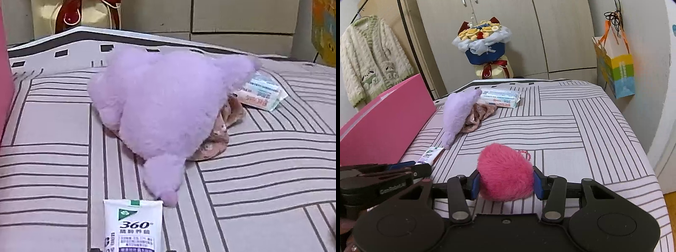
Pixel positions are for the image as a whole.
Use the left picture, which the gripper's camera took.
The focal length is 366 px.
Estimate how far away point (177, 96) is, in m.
0.21
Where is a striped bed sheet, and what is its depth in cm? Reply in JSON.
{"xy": [297, 175], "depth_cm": 22.5}
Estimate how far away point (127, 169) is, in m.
0.23
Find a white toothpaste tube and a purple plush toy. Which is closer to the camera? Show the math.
White toothpaste tube: at (134, 229), depth ≈ 14.8 cm
Purple plush toy: at (170, 107), depth ≈ 20.7 cm
Depths: 14.8 < 20.7
Answer: white toothpaste tube
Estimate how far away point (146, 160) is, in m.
0.24
